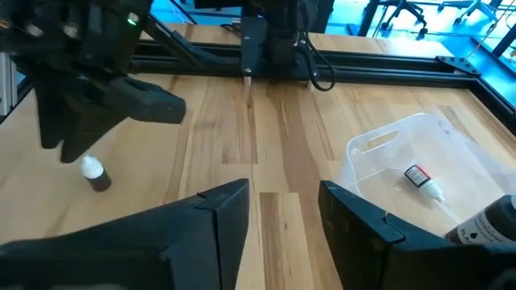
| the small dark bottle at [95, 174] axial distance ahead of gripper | 135 millimetres |
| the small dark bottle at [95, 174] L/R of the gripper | Left |
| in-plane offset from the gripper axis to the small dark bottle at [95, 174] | Left 178 millimetres and down 63 millimetres |
